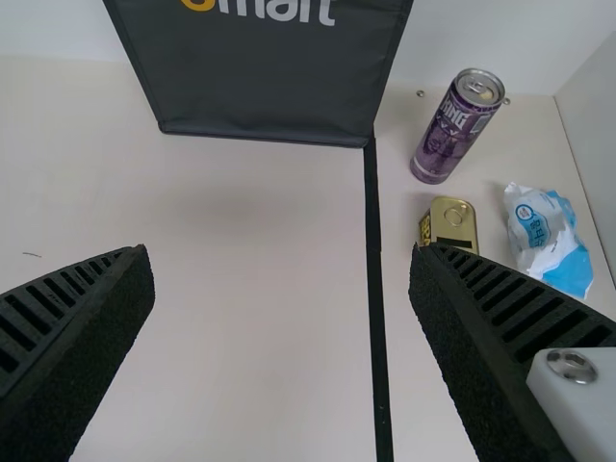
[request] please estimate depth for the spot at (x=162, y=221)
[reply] Measured from the camera, the spot at (x=162, y=221) is 47 cm away.
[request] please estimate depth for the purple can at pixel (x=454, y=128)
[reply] Measured from the camera, the purple can at pixel (x=454, y=128) is 42 cm away.
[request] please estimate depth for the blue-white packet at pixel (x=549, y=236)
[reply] Measured from the camera, the blue-white packet at pixel (x=549, y=236) is 43 cm away.
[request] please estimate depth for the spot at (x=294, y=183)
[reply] Measured from the camera, the spot at (x=294, y=183) is 50 cm away.
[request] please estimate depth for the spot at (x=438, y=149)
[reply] Measured from the camera, the spot at (x=438, y=149) is 46 cm away.
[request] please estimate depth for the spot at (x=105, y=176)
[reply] Measured from the camera, the spot at (x=105, y=176) is 49 cm away.
